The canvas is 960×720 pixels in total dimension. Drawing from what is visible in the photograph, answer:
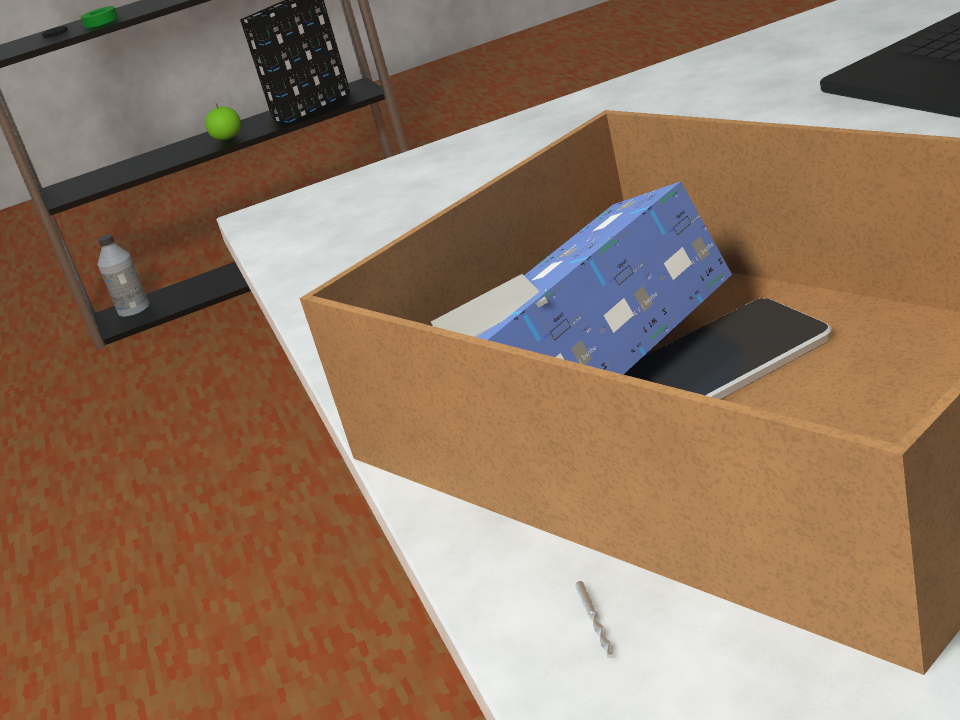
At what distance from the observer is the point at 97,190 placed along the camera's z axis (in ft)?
8.579

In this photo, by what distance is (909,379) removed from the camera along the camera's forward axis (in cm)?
78.8

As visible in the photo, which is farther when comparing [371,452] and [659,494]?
[371,452]

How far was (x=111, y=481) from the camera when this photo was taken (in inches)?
87.61

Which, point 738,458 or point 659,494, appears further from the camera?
point 659,494

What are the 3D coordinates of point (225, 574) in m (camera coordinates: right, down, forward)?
(-0.368, 0.310, 1.910)

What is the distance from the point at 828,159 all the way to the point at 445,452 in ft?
1.031

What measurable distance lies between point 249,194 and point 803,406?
2696 millimetres

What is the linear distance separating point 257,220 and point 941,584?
860 mm

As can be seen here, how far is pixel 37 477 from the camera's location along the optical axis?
2.299 m

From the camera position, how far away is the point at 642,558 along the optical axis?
694 mm

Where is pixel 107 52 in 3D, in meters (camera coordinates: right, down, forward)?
(-1.031, -0.851, 3.659)

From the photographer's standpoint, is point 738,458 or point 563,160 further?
point 563,160

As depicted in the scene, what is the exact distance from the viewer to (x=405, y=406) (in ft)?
2.574

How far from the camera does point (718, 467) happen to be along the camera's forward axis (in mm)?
615

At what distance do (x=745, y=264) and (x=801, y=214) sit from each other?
2.75 inches

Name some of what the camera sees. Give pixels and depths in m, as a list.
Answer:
- phone (734, 349): 0.849 m

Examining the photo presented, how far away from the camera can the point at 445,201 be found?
1.221m
